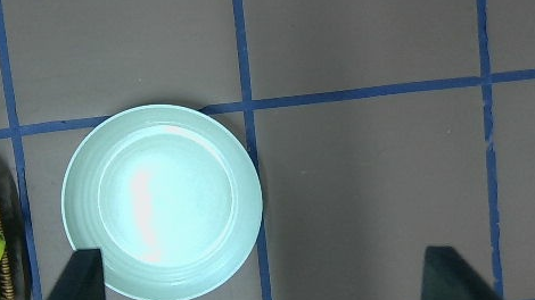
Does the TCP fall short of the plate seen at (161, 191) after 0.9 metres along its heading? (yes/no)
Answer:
No.
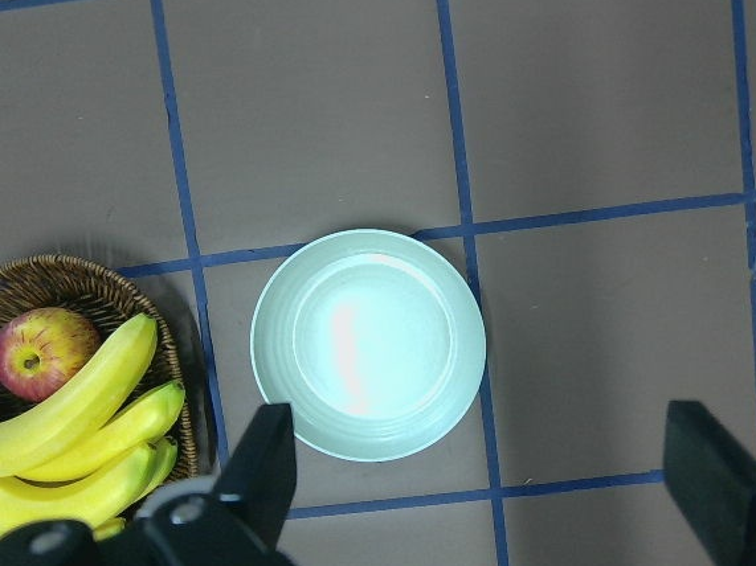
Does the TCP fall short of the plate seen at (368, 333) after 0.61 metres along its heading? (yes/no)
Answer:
No.
